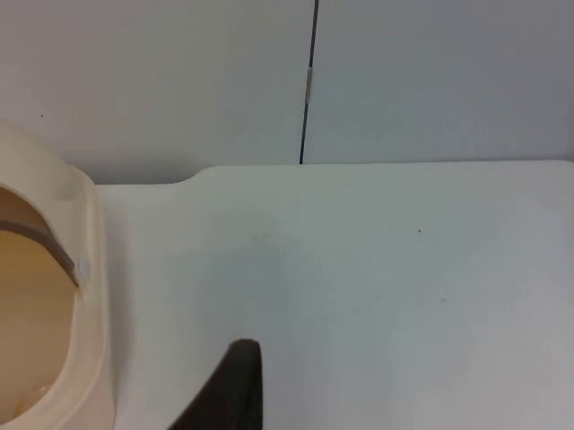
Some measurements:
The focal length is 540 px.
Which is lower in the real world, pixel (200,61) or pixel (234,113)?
pixel (234,113)

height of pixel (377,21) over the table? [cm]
19.5

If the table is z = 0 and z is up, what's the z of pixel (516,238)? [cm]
0.0

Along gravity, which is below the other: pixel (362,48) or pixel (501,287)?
pixel (501,287)

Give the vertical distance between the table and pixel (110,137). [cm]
4.5

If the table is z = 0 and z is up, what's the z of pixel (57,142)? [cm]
3.8

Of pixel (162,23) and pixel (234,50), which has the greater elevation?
pixel (162,23)

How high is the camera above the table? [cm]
47.8

